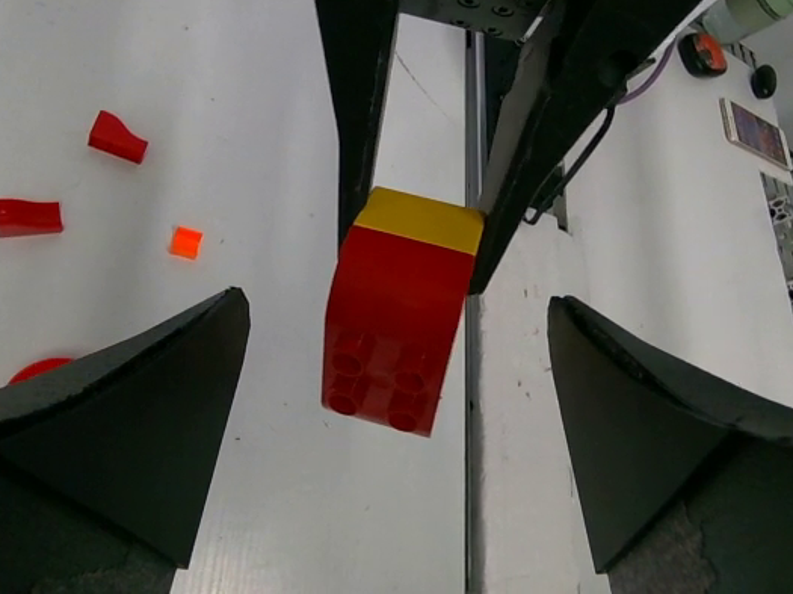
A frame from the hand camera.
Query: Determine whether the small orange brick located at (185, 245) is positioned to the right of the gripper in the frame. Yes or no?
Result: No.
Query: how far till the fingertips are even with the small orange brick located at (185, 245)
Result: Approximately 0.147 metres.
